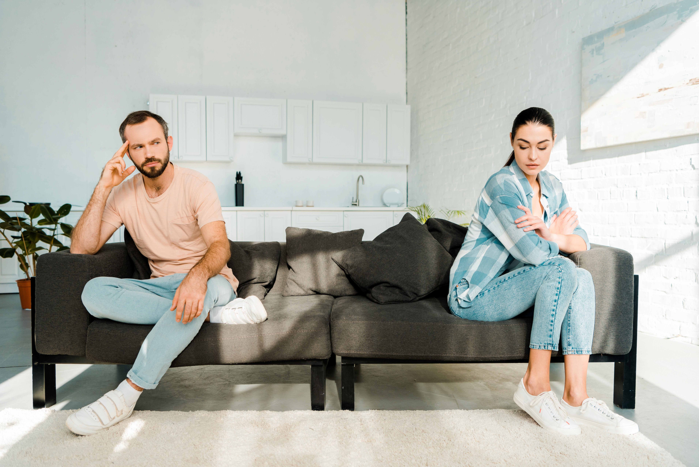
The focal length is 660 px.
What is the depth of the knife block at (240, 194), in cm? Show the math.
Edge pixels: (239, 183), (239, 206)
Real size: about 26.3 cm
Apparent size = 206 - 183 = 23 px
Distance = focal length * real size / apparent size = 660 * 26.3 / 23 = 754.7 cm
